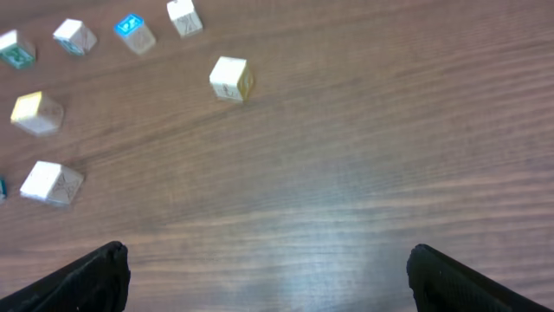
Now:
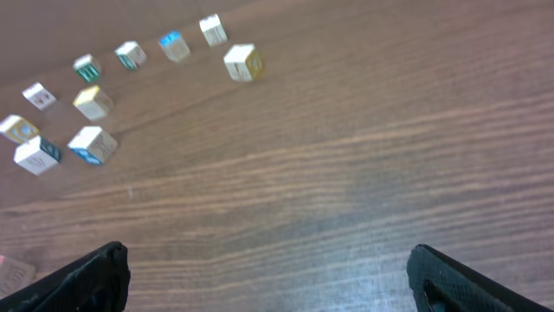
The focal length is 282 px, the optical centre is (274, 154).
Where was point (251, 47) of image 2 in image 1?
[242, 63]
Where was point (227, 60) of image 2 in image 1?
[213, 79]
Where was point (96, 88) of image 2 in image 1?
[39, 96]
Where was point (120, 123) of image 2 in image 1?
[80, 144]
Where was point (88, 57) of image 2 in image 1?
[14, 36]
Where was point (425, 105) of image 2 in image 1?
[441, 166]
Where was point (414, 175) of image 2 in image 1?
hidden
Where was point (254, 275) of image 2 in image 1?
out of view
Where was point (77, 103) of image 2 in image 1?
[17, 118]
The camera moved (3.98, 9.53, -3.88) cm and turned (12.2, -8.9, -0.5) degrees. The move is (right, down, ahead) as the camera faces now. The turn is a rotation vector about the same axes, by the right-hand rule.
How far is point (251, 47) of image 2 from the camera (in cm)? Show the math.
In image 1: (242, 63)
Lens distortion: small
Corrected for the turn = (242, 63) rotated by (-12.2, 8.9, 0.5) degrees = (287, 126)
Parallax in y = 126 - 47 = 79 px
Pixels from centre = 126 - 154 = -28 px
Depth = (focal length * move down - pixels from centre * move ahead) / parallax = (282 * 9.53 - (-28) * (-3.88)) / 79 = (2687.46 - 108.64) / 79 = 2578.82 / 79 = 32.6 cm
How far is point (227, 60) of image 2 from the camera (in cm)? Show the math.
In image 1: (213, 79)
Lens distortion: small
Corrected for the turn = (213, 79) rotated by (-12.2, 8.9, 0.5) degrees = (259, 141)
Parallax in y = 141 - 60 = 81 px
Pixels from centre = 141 - 154 = -13 px
Depth = (focal length * move down - pixels from centre * move ahead) / parallax = (282 * 9.53 - (-13) * (-3.88)) / 81 = (2687.46 - 50.44) / 81 = 2637.02 / 81 = 32.6 cm
